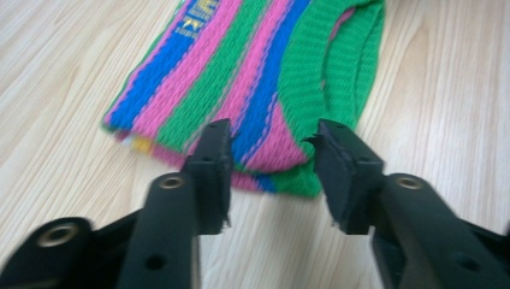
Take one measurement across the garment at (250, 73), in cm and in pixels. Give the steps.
Physical size: about 13.6 cm
Edges: (154, 41), (362, 111)
Apparent size = sqrt((362 - 154)^2 + (111 - 41)^2) = 219 px
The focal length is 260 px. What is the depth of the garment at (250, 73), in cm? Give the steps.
Distance = focal length * physical size / apparent size = 260 * 13.6 / 219 = 16.1 cm
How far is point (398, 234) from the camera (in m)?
0.061
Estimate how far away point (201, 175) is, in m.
0.077
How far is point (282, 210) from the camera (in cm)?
12.7
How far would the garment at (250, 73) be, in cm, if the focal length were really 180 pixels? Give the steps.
Distance = focal length * physical size / apparent size = 180 * 13.6 / 219 = 11.2 cm
